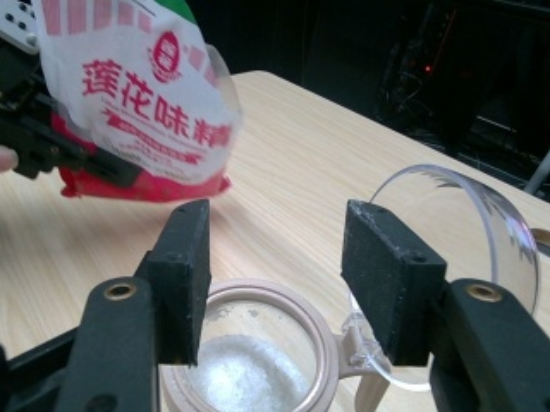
What distance is the spot at pixel (28, 285) from the camera at (inches)? Answer: 11.0 inches
What distance is the jar at (260, 361) from the camera at (inches)? Answer: 6.8 inches
What distance is the spot at pixel (265, 45) from the camera at (inches)? Answer: 60.6 inches
What distance is the spot at pixel (255, 263) from the camera at (inches)? Answer: 13.0 inches
What distance is the spot at pixel (336, 251) from the camera at (inches)? Answer: 14.0 inches
What distance is the spot at pixel (385, 294) from the camera at (inches)? Answer: 3.2 inches
Can you tell how far the spot at pixel (124, 301) is from the camera (inches)? Answer: 2.5 inches
I'd like the distance from the camera to the spot at pixel (459, 199). [inches] Answer: 6.0 inches
